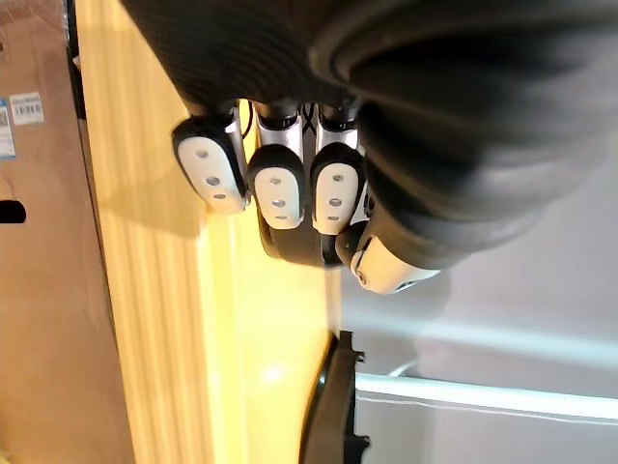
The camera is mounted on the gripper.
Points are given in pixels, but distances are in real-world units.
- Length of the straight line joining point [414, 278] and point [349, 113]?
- 5.9 cm
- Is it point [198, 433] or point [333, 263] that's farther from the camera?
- Point [333, 263]
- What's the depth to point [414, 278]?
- 9.1 cm
